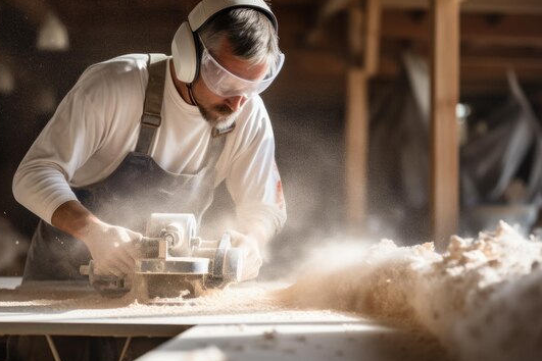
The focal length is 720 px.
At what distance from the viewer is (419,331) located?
205cm

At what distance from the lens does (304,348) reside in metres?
1.80

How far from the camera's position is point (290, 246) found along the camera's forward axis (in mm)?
3928

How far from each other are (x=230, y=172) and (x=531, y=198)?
681 cm

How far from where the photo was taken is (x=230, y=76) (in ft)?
9.01

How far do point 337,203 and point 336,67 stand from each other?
2222 millimetres

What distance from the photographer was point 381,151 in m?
8.22

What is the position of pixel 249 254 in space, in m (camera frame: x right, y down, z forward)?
(-0.09, 0.30, 2.92)

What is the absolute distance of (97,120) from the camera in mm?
2972

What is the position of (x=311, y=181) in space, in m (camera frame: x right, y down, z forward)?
(0.24, 0.00, 4.27)

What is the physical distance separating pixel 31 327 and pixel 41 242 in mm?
1174

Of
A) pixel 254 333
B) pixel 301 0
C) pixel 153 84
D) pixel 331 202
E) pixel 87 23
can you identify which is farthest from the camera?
pixel 301 0

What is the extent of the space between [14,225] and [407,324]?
233 centimetres

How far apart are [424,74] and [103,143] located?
214 inches

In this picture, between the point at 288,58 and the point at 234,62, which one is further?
the point at 288,58

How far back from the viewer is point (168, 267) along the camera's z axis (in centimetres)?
248

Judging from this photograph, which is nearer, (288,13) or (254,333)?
(254,333)

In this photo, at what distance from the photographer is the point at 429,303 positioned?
2098 mm

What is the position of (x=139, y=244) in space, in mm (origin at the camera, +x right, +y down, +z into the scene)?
(-458, 222, 2512)

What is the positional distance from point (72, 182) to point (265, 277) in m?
1.22

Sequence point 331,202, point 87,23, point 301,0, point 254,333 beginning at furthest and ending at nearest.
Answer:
point 301,0 > point 331,202 > point 87,23 > point 254,333

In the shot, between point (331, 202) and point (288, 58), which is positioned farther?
point (288, 58)

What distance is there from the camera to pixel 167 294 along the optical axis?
269 centimetres
